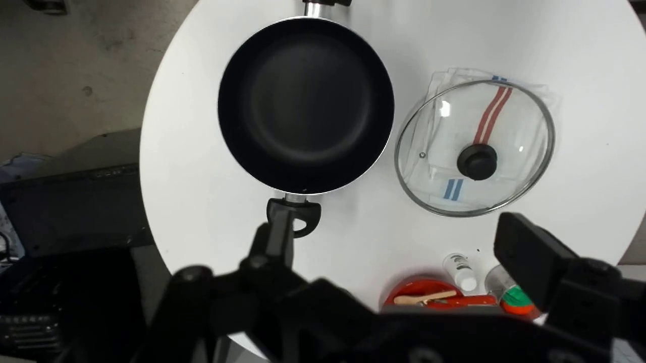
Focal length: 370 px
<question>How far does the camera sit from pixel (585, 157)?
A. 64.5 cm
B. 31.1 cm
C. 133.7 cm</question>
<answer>A</answer>
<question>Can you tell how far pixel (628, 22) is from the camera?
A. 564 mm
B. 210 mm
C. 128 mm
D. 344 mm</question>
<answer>A</answer>
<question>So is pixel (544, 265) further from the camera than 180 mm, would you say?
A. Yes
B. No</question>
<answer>B</answer>
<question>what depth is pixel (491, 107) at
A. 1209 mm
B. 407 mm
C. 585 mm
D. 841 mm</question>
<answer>C</answer>
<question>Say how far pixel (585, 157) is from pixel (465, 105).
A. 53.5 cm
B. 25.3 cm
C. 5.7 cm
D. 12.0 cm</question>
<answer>B</answer>
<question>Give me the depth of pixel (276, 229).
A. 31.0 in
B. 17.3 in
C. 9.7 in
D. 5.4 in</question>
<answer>D</answer>
